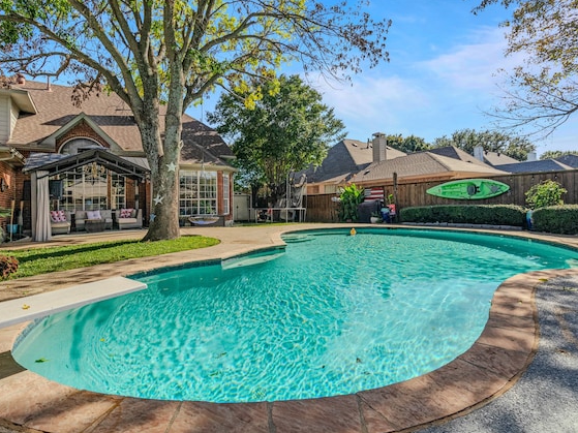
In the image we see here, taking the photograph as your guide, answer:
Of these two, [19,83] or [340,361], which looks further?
[19,83]

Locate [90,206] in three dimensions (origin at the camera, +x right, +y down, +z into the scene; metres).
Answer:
(-8.64, -0.45, 13.50)

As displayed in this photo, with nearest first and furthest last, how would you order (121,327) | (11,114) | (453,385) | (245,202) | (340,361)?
(453,385) → (340,361) → (121,327) → (11,114) → (245,202)

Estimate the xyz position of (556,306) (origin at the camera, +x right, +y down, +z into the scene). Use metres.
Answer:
(2.79, 0.94, 3.48)

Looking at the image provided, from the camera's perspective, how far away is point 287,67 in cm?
1192

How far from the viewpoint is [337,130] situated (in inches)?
874

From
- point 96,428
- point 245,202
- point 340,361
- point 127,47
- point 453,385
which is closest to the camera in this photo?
point 96,428

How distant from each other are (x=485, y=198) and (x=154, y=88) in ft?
45.6

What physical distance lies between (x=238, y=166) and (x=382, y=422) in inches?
780

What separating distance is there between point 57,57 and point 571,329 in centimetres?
1303

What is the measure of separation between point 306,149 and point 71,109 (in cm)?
1230

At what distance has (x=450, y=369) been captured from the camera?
7.36ft

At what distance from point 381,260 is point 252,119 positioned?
42.6ft

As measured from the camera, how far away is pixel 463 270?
21.7 ft

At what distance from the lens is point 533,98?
863cm

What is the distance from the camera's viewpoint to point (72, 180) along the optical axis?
13101 mm

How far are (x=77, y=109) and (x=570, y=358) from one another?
18.7m

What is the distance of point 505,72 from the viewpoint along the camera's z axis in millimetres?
8933

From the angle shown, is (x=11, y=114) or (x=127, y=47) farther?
(x=11, y=114)

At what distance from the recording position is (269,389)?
8.74 ft

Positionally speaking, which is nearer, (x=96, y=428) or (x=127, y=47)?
(x=96, y=428)

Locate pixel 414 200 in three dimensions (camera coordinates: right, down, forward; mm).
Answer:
(6409, -803, 16816)

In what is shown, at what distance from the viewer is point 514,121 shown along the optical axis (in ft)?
28.4
